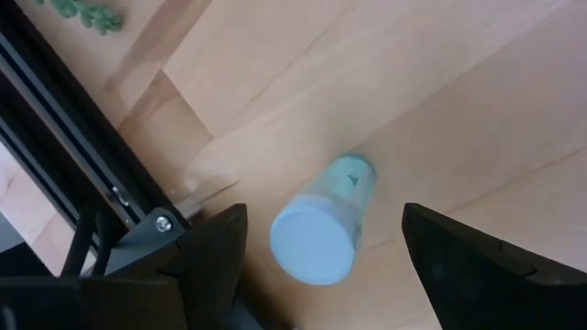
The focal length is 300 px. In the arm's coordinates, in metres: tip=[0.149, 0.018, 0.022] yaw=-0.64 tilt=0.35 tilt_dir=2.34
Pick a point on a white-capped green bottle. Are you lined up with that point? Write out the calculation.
White-capped green bottle: pixel (320, 228)
Spot straight below the gripper: (323, 219)
Error right in the picture ~ 0.006 m
Error up in the picture ~ 0.011 m (as if seen from straight overhead; perspective puts the point's pixel below the landing spot)
Picture right, in the arm's axes = (cos(yaw), sin(yaw)) = (cos(-0.64), sin(-0.64)) = (0.802, -0.597)
Picture up, in the arm's axes = (-sin(yaw), cos(yaw)) = (0.597, 0.802)
Move = error right * picture right + error up * picture up = 0.006 * (0.802, -0.597) + 0.011 * (0.597, 0.802) = (0.011, 0.005) m
New position = tip + move = (0.149, 0.018) + (0.011, 0.005) = (0.160, 0.023) m
Distance to move = sqrt(0.011**2 + 0.005**2) = 0.012 m
Lined up (within 0.02 m)? 0.012 < 0.02, so yes
